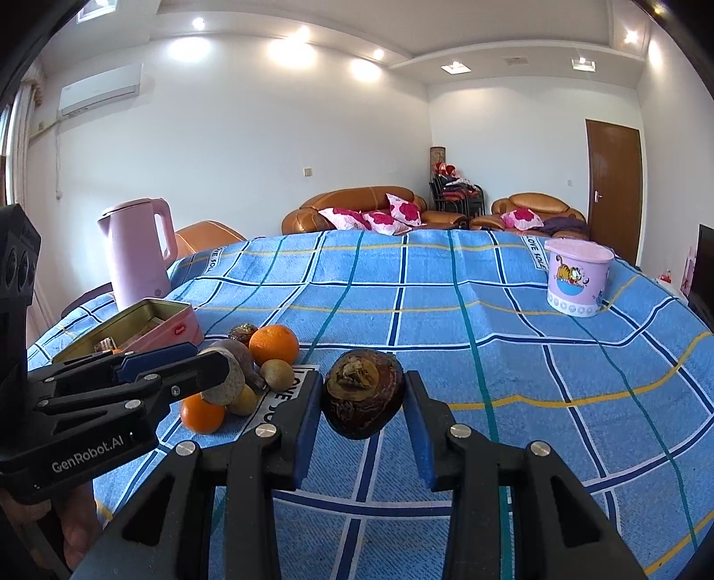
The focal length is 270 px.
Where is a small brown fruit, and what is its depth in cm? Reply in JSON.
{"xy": [276, 374], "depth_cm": 20.7}
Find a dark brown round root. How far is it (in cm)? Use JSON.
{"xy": [363, 387], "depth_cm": 10.4}
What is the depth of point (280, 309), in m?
0.347
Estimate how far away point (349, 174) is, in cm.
299.5
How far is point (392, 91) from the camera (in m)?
3.053
